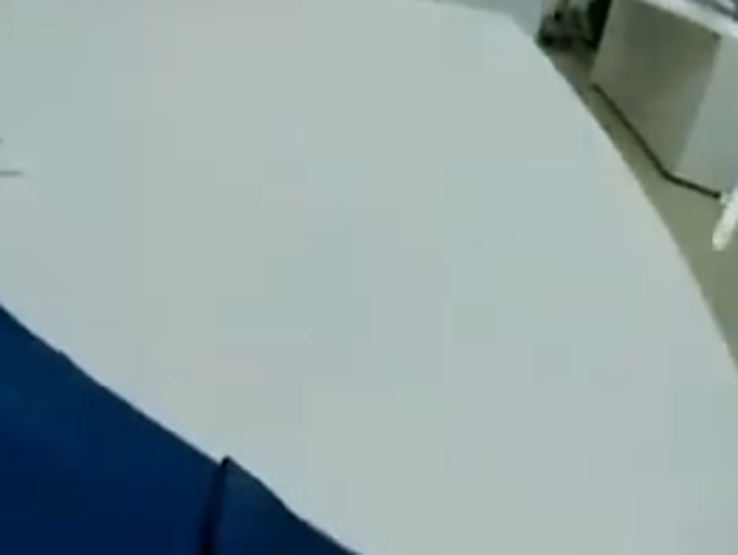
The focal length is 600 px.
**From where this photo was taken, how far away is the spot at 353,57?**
567 mm

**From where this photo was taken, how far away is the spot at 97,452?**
192 mm

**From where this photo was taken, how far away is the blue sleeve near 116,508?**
177 mm

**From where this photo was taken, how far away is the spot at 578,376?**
284 mm

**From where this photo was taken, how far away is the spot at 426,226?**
354 mm

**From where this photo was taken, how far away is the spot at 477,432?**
244 mm

